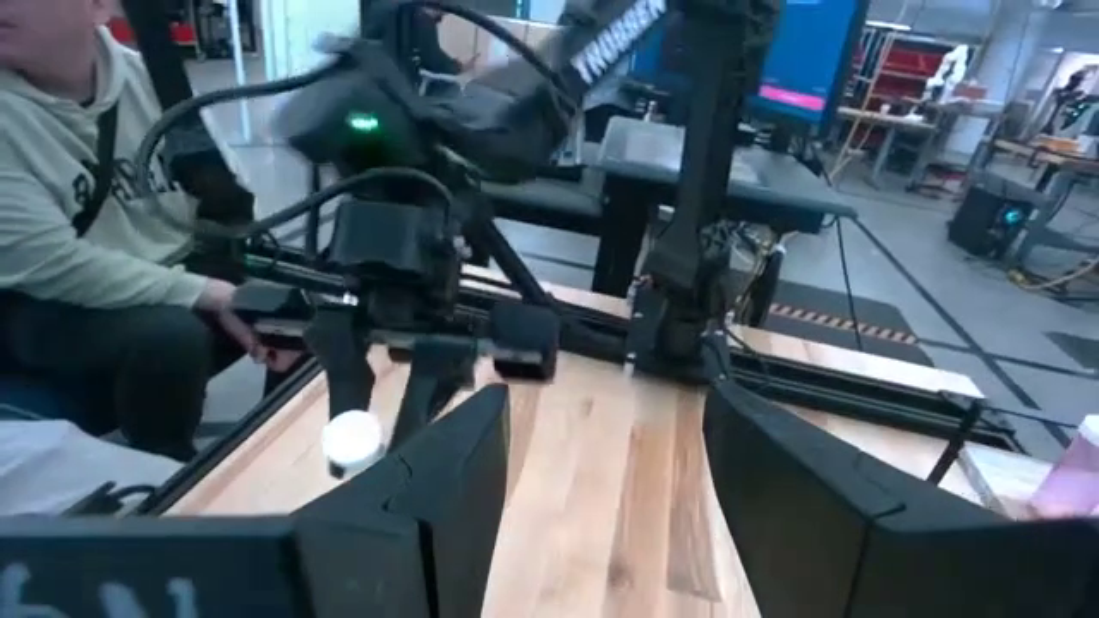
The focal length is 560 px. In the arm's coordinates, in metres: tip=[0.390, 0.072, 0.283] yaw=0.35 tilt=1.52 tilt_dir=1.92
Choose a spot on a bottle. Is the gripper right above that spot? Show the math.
Bottle: pixel (1067, 496)
Where the gripper would land: below the picture
Error right in the picture ≈ 0.283 m
Error up in the picture ≈ 0.142 m
Picture right, in the arm's axes = (cos(yaw), sin(yaw)) = (cos(0.35), sin(0.35)) = (0.939, 0.343)
Picture up, in the arm's axes = (-sin(yaw), cos(yaw)) = (-0.343, 0.939)
Move = error right × picture right + error up × picture up = 0.283 × (0.939, 0.343) + 0.142 × (-0.343, 0.939) = (0.217, 0.230) m
New position = tip + move = (0.390, 0.072) + (0.217, 0.230) = (0.607, 0.302) m
Length of the move = √(0.217² + 0.230²) = 0.316 m
Lined up (within 0.02 m)? 0.316 ≥ 0.02, so no
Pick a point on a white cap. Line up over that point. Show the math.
White cap: pixel (352, 447)
Where the gripper would land: below the picture
Error right in the picture ≈ -0.094 m
Error up in the picture ≈ 0.123 m
Picture right, in the arm's axes = (cos(yaw), sin(yaw)) = (cos(0.35), sin(0.35)) = (0.939, 0.343)
Picture up, in the arm's axes = (-sin(yaw), cos(yaw)) = (-0.343, 0.939)
Move = error right × picture right + error up × picture up = -0.094 × (0.939, 0.343) + 0.123 × (-0.343, 0.939) = (-0.130, 0.083) m
New position = tip + move = (0.390, 0.072) + (-0.130, 0.083) = (0.260, 0.155) m
Length of the move = √((-0.130)² + 0.083²) = 0.154 m
Already lined up (within 0.02 m)? 0.154 ≥ 0.02, so no
